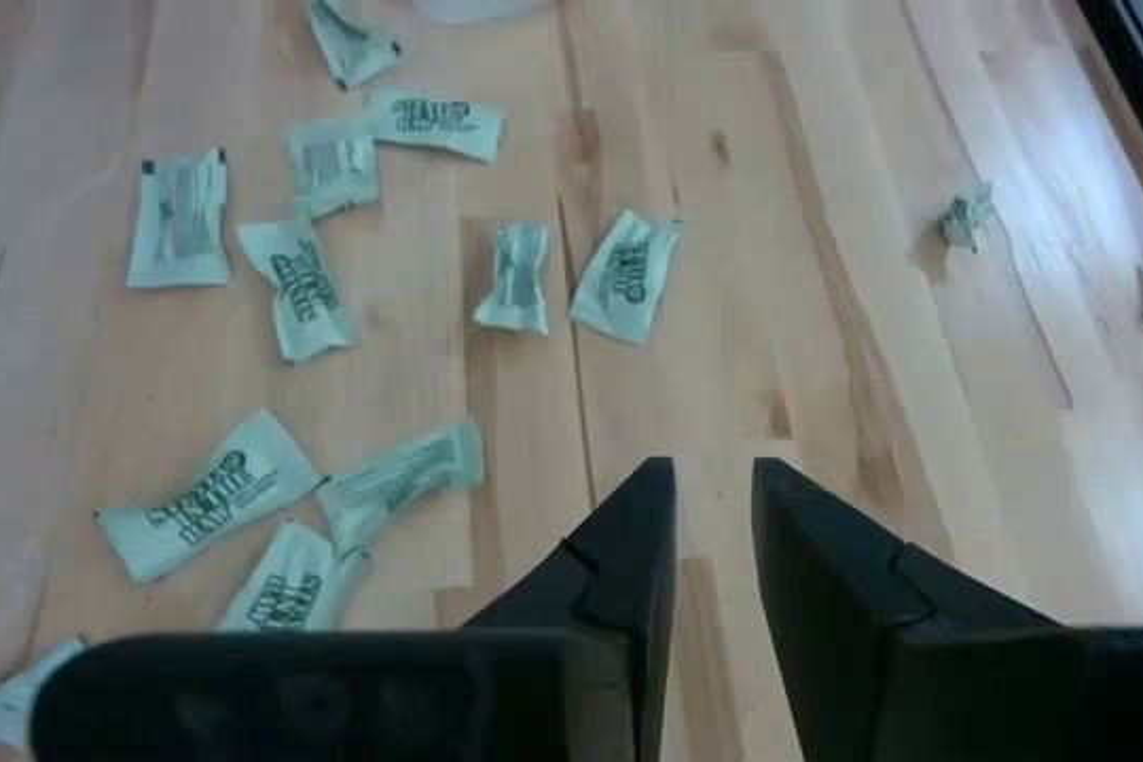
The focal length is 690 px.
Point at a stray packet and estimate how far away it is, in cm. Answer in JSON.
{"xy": [255, 477], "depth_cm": 23.9}
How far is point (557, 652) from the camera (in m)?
0.035
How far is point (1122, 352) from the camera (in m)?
0.342
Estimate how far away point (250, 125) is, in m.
0.296
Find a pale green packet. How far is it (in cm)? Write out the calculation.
Location: (180, 257)
Endpoints: (139, 219), (221, 217)
Size in the image = √((221 − 139)² + (219 − 217)²) = 82 px
True size ≈ 3.2 cm
Distance from the camera = focal length × true size ÷ size in the image = 690 × 3.2 ÷ 82 = 26.9 cm
